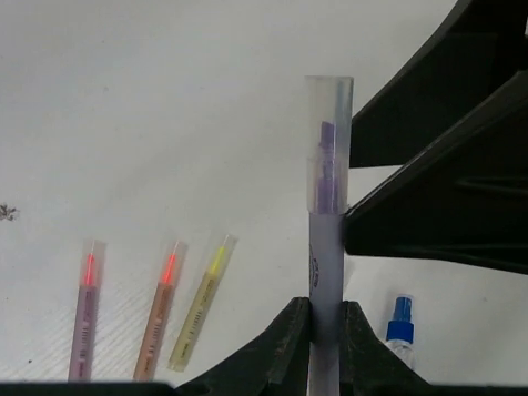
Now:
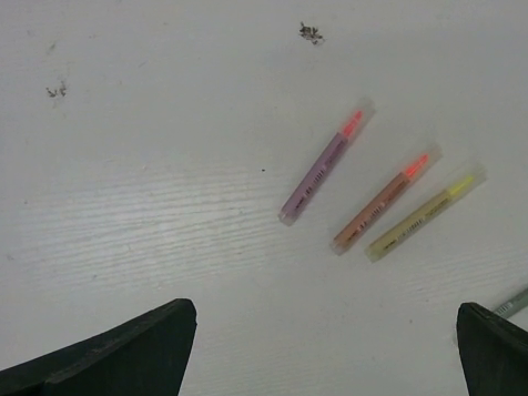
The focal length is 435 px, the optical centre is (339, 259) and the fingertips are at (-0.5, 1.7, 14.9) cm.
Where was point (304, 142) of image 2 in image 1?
[54, 313]
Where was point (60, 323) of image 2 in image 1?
out of view
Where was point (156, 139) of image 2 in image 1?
out of view
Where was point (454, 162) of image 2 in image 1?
[201, 244]
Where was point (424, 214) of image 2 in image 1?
[199, 304]
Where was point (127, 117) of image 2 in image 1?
out of view
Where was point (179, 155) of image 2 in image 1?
out of view
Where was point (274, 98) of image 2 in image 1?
out of view
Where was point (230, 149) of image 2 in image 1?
out of view
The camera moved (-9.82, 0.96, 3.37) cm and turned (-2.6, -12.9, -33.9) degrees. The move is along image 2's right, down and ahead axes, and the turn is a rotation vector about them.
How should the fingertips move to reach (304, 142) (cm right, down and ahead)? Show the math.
In image 1: (54, 313)
Lens distortion: small
Without the rotation = (54, 313) rotated by (2.6, 12.9, 33.9) degrees = (194, 165)
Disparity in x = 194 − 304 = -110 px
Pixels from centre = 194 − 339 = -145 px
Depth = (focal length × move right − pixels from centre × move ahead) ÷ disparity = (435 × (-9.82) − (-145) × 3.37) ÷ (-110) = (-4271.7 − (-488.65)) ÷ (-110) = -3783.05 ÷ (-110) = 34.4 cm
Right of the camera = (x − centre x) × depth ÷ focal length = (304 − 339) × 34.4 ÷ 435 = -2.8 cm
Down from the camera = (y − centre y) × depth ÷ focal length = (142 − 259) × 34.4 ÷ 435 = -9.3 cm
From the fingertips = (right, down, depth) − fingertips = (-2.8, -9.3, 34.4) − (-0.5, 1.7, 14.9) = (-2.3, -11.0, 19.5) cm
Between the fingers? no
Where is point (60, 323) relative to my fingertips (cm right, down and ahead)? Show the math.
In image 1: out of view, so can't triangulate
Depth by eye ≈ 29.7 cm
Right of the camera ≈ -19.3 cm
Down from the camera ≈ 4.4 cm
From the fingertips = (right, down, depth) − fingertips = (-19.3, 4.4, 29.7) − (-0.5, 1.7, 14.9) = (-18.8, 2.7, 14.8) cm
Between the fingers? no
